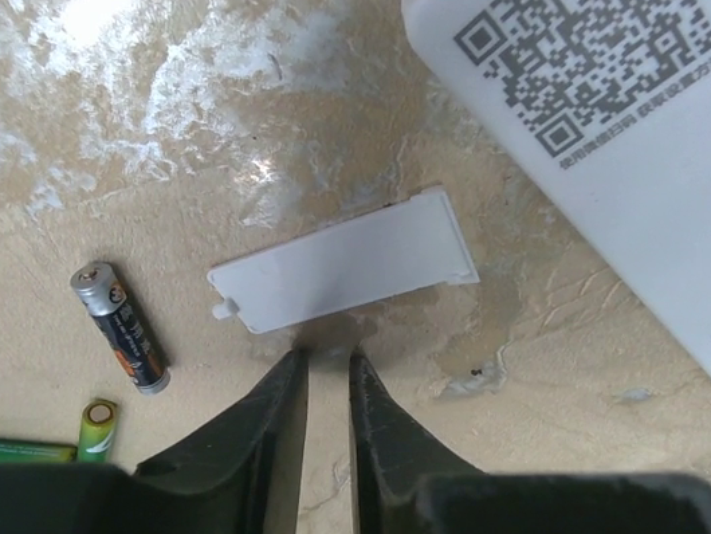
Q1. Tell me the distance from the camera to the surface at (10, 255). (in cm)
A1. 13.0

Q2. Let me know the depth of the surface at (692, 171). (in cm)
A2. 8.1

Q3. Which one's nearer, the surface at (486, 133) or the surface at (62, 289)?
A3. surface at (486, 133)

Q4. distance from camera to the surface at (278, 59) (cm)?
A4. 9.5

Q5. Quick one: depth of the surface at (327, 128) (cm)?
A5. 10.3

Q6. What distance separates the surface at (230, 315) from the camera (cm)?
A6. 13.9

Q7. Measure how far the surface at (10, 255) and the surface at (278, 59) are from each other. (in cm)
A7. 8.8

